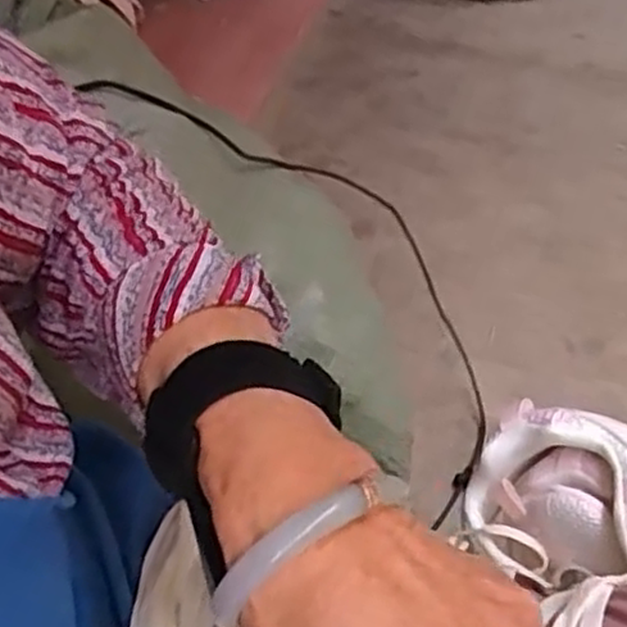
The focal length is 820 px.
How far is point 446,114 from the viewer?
1323mm

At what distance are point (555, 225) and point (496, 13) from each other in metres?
0.661

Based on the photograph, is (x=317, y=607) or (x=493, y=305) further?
(x=493, y=305)

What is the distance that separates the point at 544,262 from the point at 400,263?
0.197m

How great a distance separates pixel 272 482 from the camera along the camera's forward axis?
24.6 centimetres

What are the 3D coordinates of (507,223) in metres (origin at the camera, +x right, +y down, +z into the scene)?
(0.276, -0.128, 1.138)

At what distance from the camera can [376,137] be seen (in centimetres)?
130.1

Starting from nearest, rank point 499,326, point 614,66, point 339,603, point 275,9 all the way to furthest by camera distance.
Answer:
point 339,603 → point 499,326 → point 614,66 → point 275,9

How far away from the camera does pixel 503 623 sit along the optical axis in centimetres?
23.4

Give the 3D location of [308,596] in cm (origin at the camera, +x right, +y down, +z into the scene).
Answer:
(-0.1, 7.5, 22.7)

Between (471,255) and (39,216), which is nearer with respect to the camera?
(39,216)

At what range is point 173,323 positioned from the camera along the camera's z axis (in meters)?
0.286

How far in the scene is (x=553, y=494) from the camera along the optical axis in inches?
18.63

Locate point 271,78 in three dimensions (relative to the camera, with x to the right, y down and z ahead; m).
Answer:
(-0.079, -0.439, 1.508)

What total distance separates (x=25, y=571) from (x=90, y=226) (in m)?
0.117

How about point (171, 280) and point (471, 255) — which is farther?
point (471, 255)

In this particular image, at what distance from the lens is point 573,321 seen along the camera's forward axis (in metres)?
1.000

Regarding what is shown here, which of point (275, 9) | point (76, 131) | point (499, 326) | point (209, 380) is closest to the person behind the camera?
point (209, 380)

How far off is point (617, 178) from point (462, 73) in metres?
0.366

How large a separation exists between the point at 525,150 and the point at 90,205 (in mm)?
1032

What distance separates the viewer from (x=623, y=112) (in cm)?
126.0

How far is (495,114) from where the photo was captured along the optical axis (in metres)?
1.294

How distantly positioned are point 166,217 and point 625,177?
3.282ft
